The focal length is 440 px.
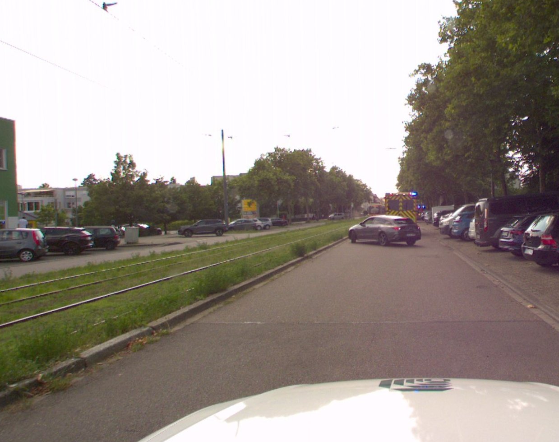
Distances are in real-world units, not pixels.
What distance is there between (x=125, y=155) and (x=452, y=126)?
38.7 m

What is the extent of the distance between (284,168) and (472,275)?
2613 inches

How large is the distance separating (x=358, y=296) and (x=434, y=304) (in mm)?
1549

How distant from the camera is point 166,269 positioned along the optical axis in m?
14.4

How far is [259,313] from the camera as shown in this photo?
7.21 meters

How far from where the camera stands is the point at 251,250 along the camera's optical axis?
19636 mm

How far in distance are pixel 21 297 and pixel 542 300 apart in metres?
10.4

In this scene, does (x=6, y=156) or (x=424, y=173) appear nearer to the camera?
(x=6, y=156)

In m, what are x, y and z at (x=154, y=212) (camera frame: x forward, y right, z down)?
(47.62, -11.05, -0.82)

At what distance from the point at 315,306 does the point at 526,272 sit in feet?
18.6

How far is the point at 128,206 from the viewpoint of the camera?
46.5 metres

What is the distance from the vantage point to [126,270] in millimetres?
15033

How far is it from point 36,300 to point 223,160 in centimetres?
4207

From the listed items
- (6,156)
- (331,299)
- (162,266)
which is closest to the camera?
(331,299)

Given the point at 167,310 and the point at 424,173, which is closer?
the point at 167,310

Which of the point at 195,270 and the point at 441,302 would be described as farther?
the point at 195,270

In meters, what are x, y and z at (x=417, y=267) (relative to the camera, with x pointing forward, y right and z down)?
(11.80, 3.88, 1.31)

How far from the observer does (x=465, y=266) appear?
38.3 feet

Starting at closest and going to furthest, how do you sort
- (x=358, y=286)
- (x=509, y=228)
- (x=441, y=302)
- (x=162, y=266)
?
(x=441, y=302) < (x=358, y=286) < (x=509, y=228) < (x=162, y=266)

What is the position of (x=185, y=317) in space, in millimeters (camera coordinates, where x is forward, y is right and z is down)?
(7144, -1247, 1391)

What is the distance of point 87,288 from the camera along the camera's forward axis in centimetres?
1145

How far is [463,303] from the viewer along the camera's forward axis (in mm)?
6901

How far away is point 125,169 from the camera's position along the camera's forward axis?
4909 cm
